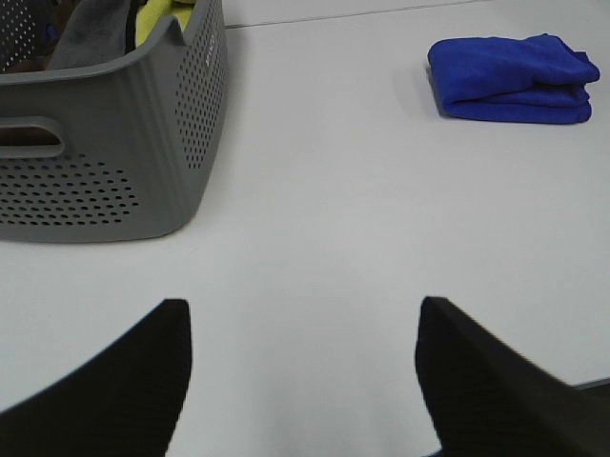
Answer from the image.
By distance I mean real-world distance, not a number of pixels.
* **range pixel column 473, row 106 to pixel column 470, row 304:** 26 centimetres.
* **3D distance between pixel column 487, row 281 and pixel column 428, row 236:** 6 centimetres.
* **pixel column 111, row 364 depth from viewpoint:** 8 centimetres.
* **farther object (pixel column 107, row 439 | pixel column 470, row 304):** Pixel column 470, row 304.
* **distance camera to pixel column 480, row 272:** 42 centimetres.
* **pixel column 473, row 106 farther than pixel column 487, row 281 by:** 14 centimetres.
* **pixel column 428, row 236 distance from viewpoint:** 45 centimetres.
